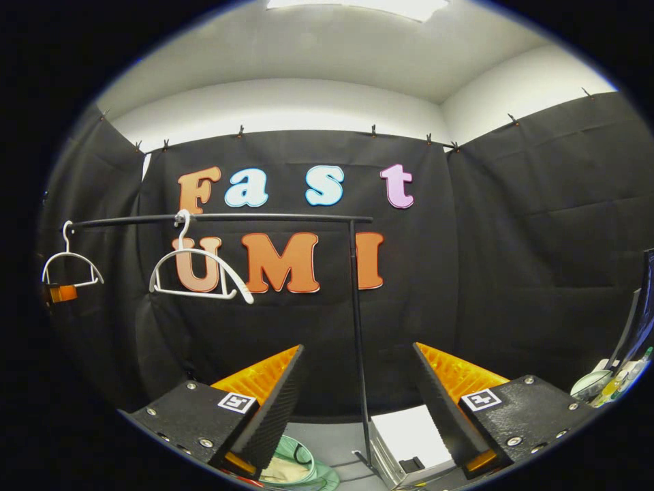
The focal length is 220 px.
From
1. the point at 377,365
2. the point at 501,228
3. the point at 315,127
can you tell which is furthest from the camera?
the point at 315,127

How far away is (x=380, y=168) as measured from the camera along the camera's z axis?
4.003 ft

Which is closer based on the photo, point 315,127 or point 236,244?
point 236,244

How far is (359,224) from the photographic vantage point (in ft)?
3.88

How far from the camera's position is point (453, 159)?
128.2 cm

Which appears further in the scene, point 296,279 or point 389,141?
point 389,141

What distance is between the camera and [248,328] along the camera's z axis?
109.3cm

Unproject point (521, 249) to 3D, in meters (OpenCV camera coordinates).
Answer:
(1.019, 0.019, 0.807)

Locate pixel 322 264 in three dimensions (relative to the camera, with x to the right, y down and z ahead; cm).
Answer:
(-2.4, 11.2, 115.0)

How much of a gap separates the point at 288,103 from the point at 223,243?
1433 mm

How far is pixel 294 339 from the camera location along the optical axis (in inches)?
43.54

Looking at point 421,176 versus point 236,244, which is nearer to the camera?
point 236,244

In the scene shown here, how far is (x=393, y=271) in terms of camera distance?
1181 millimetres

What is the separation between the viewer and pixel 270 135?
119.7cm

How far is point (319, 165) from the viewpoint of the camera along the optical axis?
118.4 cm

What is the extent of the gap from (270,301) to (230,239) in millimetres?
433

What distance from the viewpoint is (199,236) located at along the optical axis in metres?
1.08

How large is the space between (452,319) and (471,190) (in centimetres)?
98.7

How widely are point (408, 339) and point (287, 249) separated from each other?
3.091ft

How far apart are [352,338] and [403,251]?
25.28 inches

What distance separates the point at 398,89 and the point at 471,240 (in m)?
2.13

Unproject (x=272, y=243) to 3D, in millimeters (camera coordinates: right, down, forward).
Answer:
(-285, -11, 1116)

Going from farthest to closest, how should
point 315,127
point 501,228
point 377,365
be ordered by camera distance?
point 315,127
point 377,365
point 501,228
